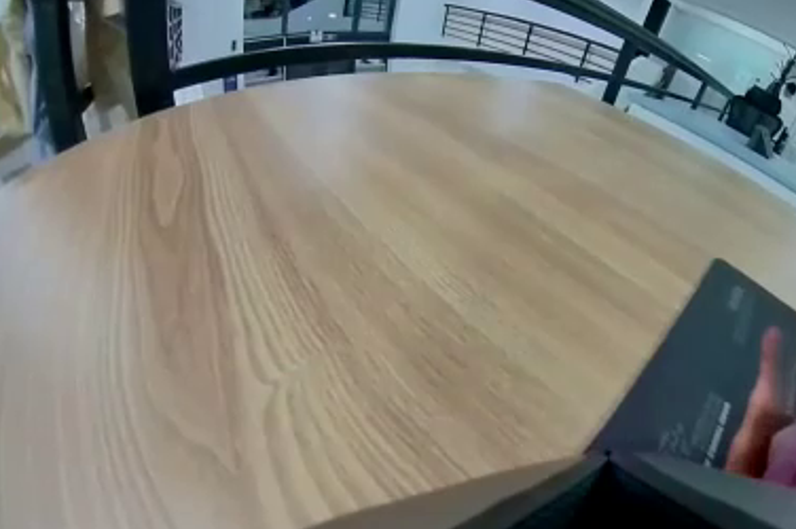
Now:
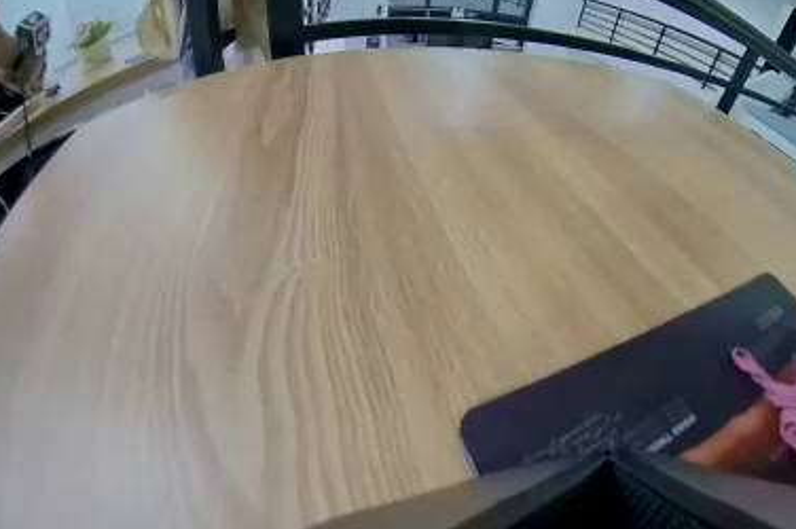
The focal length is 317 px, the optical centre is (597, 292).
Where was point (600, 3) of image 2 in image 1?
[463, 8]
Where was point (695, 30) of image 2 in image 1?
[563, 25]
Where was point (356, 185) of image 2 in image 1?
[301, 256]
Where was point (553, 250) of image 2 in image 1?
[546, 285]
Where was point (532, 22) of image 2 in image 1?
[395, 36]
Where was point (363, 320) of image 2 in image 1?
[394, 419]
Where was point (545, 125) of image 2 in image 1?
[472, 150]
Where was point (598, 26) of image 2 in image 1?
[463, 32]
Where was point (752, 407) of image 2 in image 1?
[755, 377]
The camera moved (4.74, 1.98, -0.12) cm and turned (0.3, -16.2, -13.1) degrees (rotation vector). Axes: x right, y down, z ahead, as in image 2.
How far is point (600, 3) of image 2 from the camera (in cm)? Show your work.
In image 1: (463, 8)
Lens distortion: too large to triangulate
Depth ≈ 470.1 cm
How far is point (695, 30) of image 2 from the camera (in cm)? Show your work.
In image 1: (563, 25)
Lens distortion: too large to triangulate
Depth ≈ 429.9 cm
